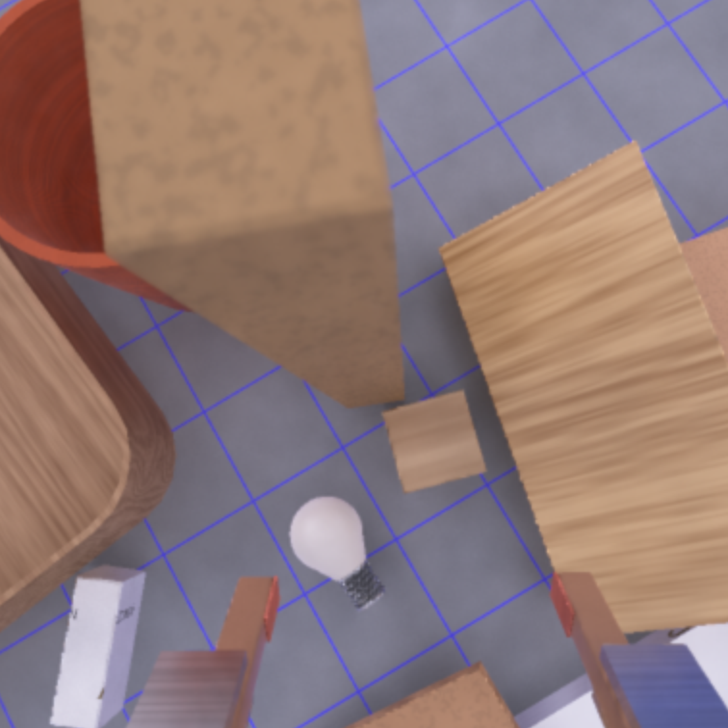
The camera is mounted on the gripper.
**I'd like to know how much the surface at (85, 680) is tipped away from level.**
about 0°

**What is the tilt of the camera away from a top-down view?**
about 10°

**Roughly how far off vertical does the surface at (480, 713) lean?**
about 79°

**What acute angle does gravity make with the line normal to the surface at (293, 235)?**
about 90°

